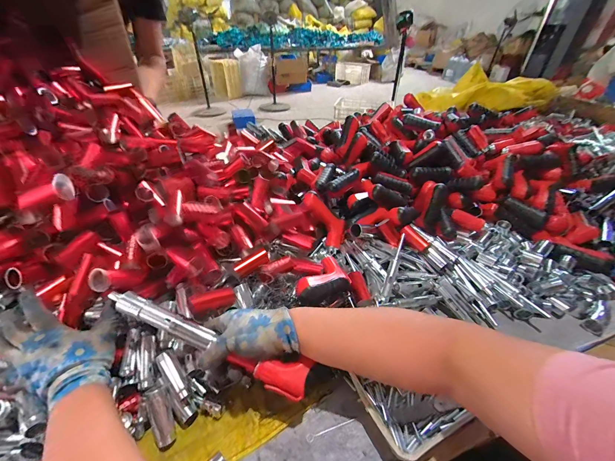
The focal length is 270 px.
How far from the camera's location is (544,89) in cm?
142.6

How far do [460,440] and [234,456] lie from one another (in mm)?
289

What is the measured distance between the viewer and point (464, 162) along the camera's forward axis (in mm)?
691

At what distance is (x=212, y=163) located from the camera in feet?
1.96

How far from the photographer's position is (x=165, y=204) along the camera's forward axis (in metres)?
0.51

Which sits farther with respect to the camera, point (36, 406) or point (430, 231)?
point (430, 231)

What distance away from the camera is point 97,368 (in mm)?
345

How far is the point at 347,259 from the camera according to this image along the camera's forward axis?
0.56 meters

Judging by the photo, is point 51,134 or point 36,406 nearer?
point 36,406

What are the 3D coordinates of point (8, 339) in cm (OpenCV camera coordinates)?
(-38.1, 13.9, 34.4)

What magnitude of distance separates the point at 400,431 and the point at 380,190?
17.06 inches

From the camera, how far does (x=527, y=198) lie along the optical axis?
2.324ft

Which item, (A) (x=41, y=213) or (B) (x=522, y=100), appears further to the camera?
(B) (x=522, y=100)

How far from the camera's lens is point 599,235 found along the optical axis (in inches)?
27.02

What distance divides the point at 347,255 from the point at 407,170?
330 millimetres

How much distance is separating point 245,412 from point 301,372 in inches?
4.43

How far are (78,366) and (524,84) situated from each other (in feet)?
7.02

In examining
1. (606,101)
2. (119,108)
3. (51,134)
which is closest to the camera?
(51,134)

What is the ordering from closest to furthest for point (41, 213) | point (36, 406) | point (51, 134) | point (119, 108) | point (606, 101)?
point (36, 406) → point (41, 213) → point (51, 134) → point (119, 108) → point (606, 101)

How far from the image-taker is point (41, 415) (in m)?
0.32

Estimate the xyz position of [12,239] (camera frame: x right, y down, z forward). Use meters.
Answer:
(-0.481, 0.015, 0.440)

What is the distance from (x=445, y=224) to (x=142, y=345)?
0.63 m

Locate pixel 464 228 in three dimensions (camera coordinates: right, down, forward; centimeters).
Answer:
(37.5, -0.5, 64.2)
